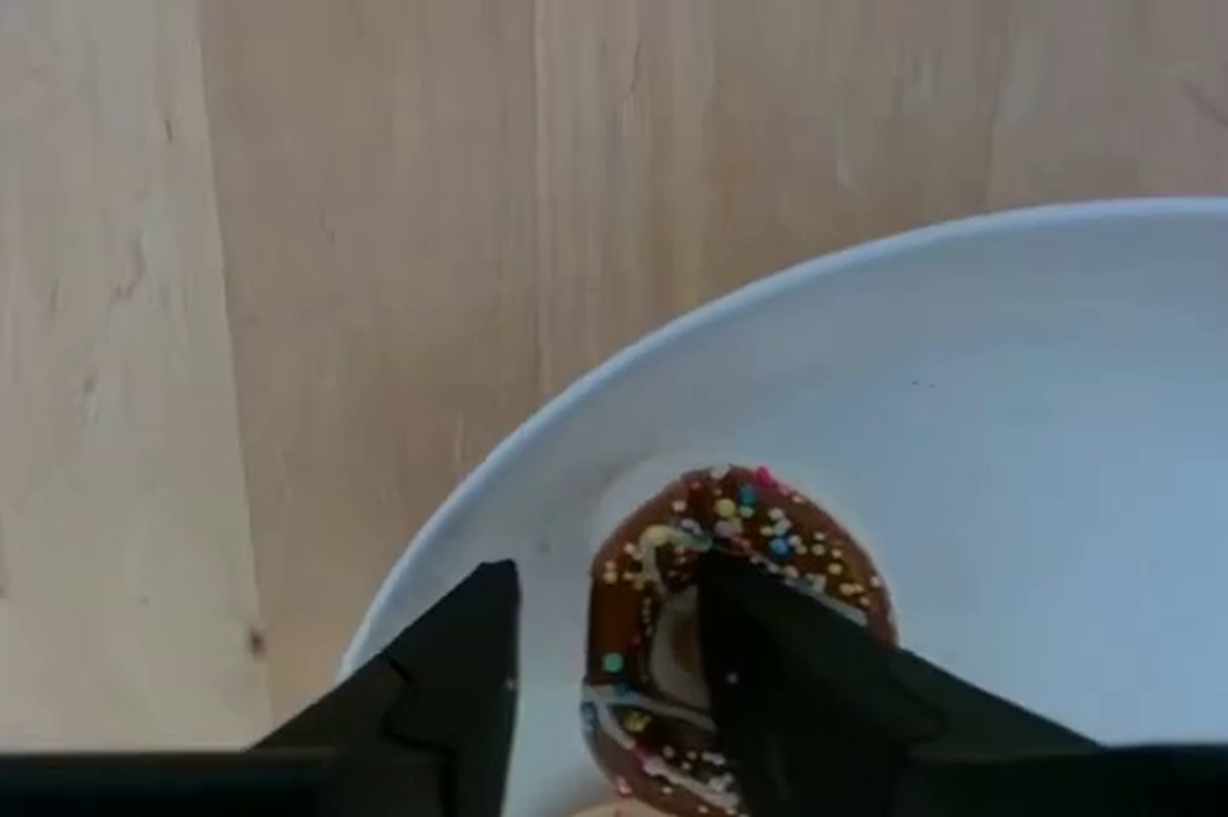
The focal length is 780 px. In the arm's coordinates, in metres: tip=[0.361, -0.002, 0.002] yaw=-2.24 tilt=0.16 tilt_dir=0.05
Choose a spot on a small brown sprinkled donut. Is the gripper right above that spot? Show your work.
Small brown sprinkled donut: pixel (626, 630)
Where the gripper would land: (602, 575)
Gap right in the image ≈ 0.004 m
Gap up in the image ≈ -0.005 m
Image right, in the arm's axes = (cos(yaw), sin(yaw)) = (cos(-2.24), sin(-2.24)) = (-0.620, -0.784)
Image up, in the arm's axes = (-sin(yaw), cos(yaw)) = (0.784, -0.620)
Move = gap right * image right + gap up * image up = 0.004 * (-0.620, -0.784) + (-0.005) * (0.784, -0.620) = (-0.006, 0.000) m
Goal = tip + move = (0.361, -0.002) + (-0.006, 0.000) = (0.355, -0.002) m
Distance to move = sqrt((-0.006)^2 + 0.000^2) = 0.006 m
Lined up (within 0.02 m)? 0.006 < 0.02, so yes
